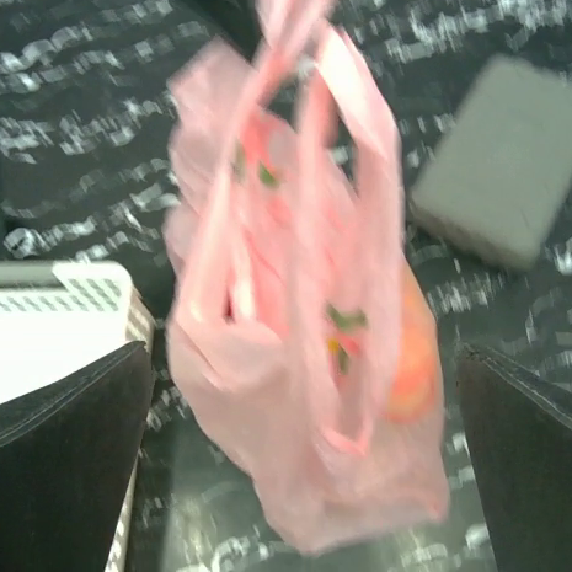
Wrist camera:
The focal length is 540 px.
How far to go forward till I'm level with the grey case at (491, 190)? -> 28.0 cm
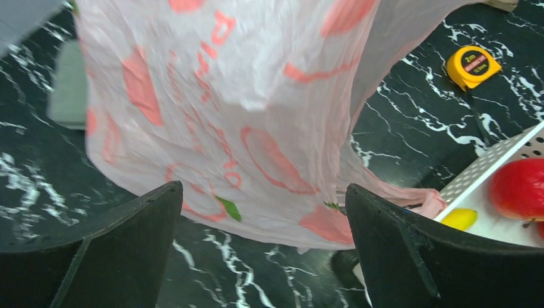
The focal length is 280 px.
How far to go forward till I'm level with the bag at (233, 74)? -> 3.9 cm
